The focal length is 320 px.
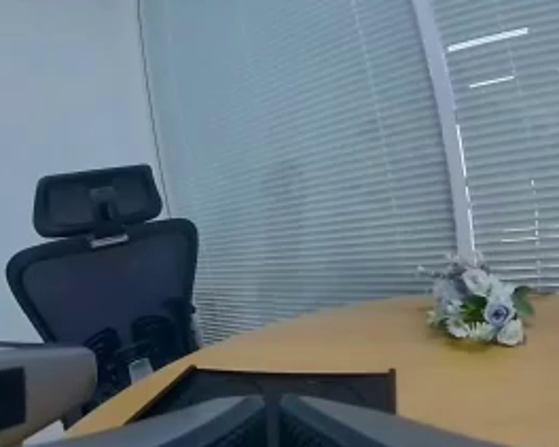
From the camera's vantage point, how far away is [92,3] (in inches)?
48.19

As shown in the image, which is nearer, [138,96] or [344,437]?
[344,437]

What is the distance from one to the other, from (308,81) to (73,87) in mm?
993

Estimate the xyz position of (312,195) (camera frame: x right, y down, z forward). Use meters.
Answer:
(0.092, -0.077, 0.887)

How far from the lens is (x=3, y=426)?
0.087m

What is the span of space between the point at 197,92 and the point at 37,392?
1.138 meters

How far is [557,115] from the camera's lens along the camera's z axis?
1.691 feet

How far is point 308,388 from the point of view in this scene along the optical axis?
276 millimetres

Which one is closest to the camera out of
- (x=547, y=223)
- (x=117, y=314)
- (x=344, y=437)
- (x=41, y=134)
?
(x=344, y=437)

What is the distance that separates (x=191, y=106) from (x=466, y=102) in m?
0.888

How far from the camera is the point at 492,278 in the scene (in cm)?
43.1

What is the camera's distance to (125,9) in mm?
1223

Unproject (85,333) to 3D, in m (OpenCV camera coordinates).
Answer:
(-0.500, 0.280, 0.715)

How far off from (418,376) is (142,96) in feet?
4.748

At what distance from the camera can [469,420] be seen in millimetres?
260

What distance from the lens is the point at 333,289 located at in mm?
884

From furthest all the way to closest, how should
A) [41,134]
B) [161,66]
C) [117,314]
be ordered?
[161,66]
[41,134]
[117,314]

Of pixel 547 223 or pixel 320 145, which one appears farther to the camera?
pixel 320 145

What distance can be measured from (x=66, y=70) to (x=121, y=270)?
3.219 feet

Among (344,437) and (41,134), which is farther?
(41,134)

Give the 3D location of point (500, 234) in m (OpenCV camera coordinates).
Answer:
(0.478, 0.018, 0.614)

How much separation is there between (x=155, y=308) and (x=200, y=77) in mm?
795

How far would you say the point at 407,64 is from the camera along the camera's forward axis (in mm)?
688
